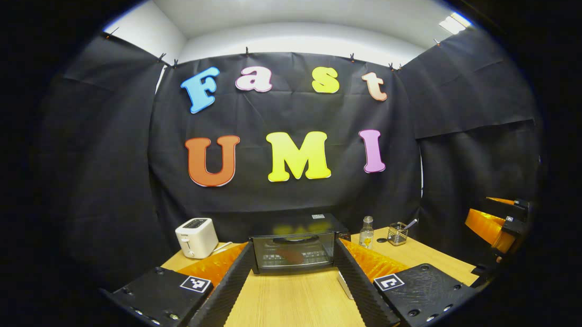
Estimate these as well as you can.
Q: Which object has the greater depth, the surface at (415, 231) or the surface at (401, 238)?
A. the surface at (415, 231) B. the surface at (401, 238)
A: A
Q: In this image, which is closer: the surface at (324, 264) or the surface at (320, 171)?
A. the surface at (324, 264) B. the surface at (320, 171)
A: A
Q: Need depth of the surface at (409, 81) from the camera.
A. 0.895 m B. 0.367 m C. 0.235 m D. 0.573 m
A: A
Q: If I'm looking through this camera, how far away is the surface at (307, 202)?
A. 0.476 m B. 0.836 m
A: B
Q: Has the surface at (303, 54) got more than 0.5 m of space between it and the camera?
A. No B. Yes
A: B
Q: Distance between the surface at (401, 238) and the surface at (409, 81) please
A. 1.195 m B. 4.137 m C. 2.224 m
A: A
